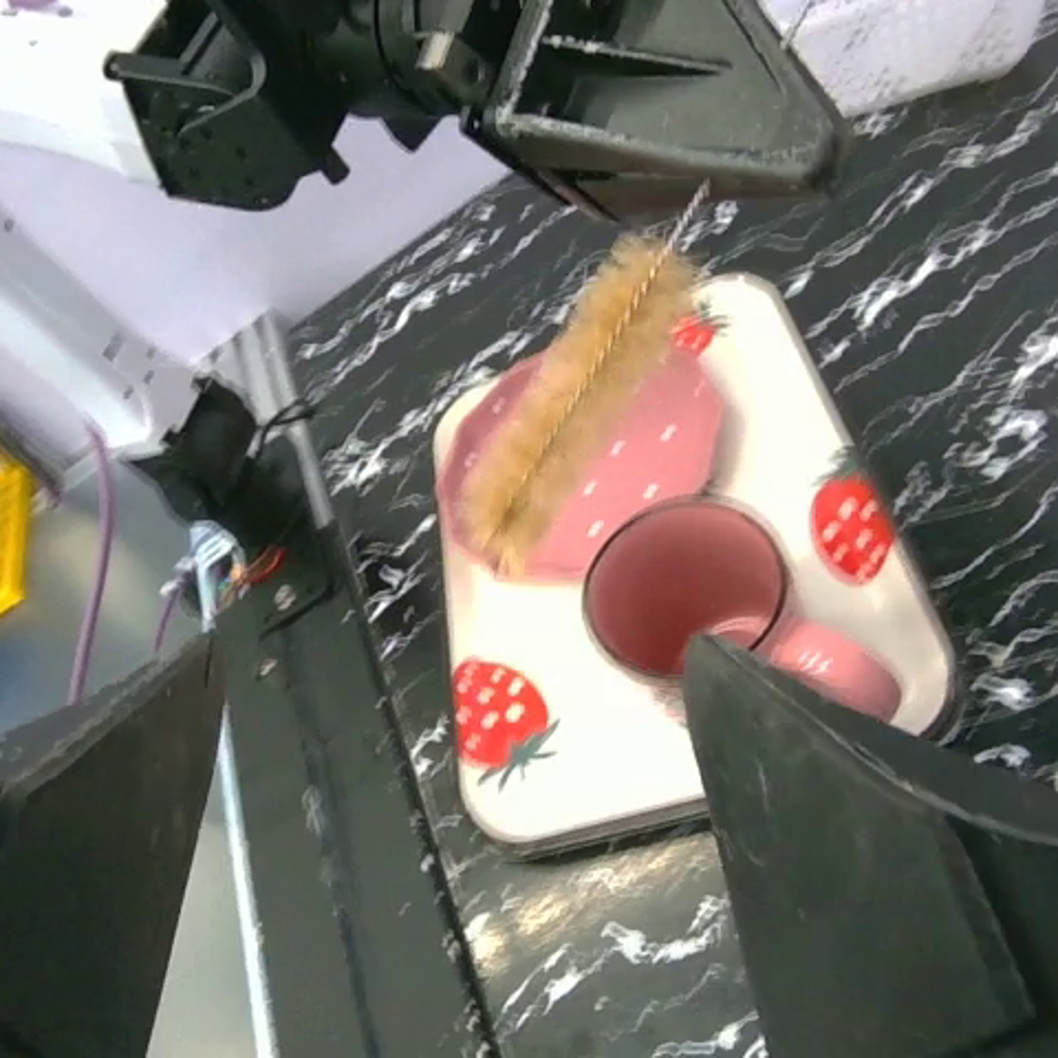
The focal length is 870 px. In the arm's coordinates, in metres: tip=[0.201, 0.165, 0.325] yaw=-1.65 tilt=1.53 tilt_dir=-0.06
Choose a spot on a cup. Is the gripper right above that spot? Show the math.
Cup: at (691, 567)
Spot straight below the gripper: (795, 976)
Gap right in the image ≈ 0.008 m, after correcting for the viewing angle (in raw pixels, the point is left of the landing spot)
Gap up in the image ≈ 0.153 m
Image right, in the arm's axes = (cos(yaw), sin(yaw)) = (cos(-1.65), sin(-1.65)) = (-0.079, -0.997)
Image up, in the arm's axes = (-sin(yaw), cos(yaw)) = (0.997, -0.079)
Move = gap right × image right + gap up × image up = 0.008 × (-0.079, -0.997) + 0.153 × (0.997, -0.079) = (0.152, -0.020) m
New position = tip + move = (0.201, 0.165) + (0.152, -0.020) = (0.353, 0.145) m
Distance to move = √(0.152² + (-0.020)²) = 0.153 m
Lined up (within 0.02 m)? 0.153 ≥ 0.02, so no
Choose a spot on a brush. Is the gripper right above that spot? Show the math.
Brush: at (613, 342)
Spot straight below the gripper: (795, 976)
Gap right in the image ≈ 0.032 m, after correcting for the viewing angle (in raw pixels, the point is left of the landing spot)
Gap up in the image ≈ 0.089 m
Image right, in the arm's axes = (cos(yaw), sin(yaw)) = (cos(-1.65), sin(-1.65)) = (-0.079, -0.997)
Image up, in the arm's axes = (-sin(yaw), cos(yaw)) = (0.997, -0.079)
Move = gap right × image right + gap up × image up = 0.032 × (-0.079, -0.997) + 0.089 × (0.997, -0.079) = (0.086, -0.039) m
New position = tip + move = (0.201, 0.165) + (0.086, -0.039) = (0.287, 0.126) m
Distance to move = √(0.086² + (-0.039)²) = 0.094 m
Lined up (within 0.02 m)? 0.094 ≥ 0.02, so no
